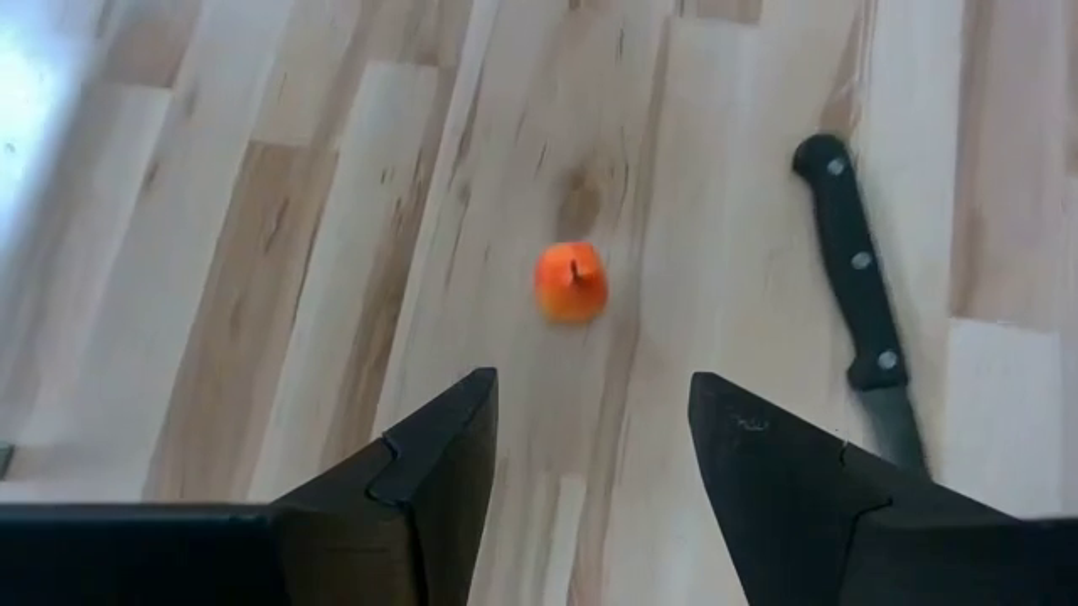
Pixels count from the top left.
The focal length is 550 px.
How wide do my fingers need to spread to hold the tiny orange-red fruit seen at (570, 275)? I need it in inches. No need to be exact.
1
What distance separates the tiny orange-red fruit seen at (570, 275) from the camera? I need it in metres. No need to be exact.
0.20
